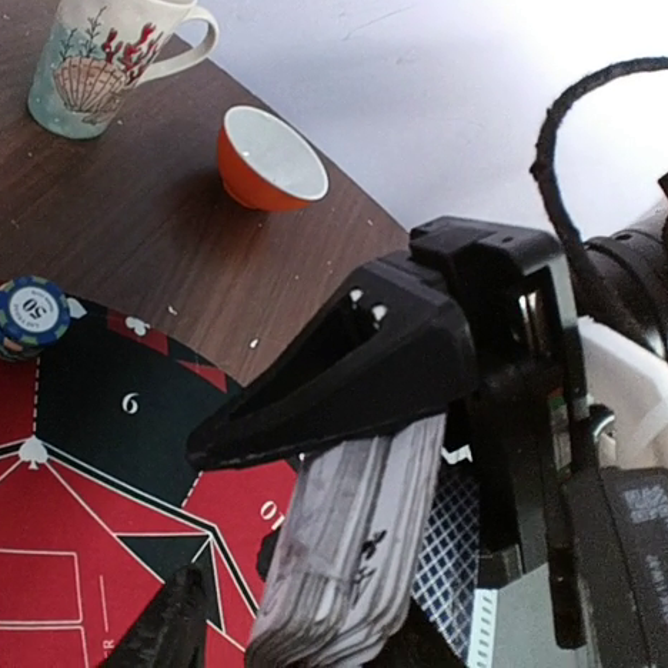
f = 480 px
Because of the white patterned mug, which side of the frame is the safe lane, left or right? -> Right.
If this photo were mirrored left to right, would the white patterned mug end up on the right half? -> Yes.
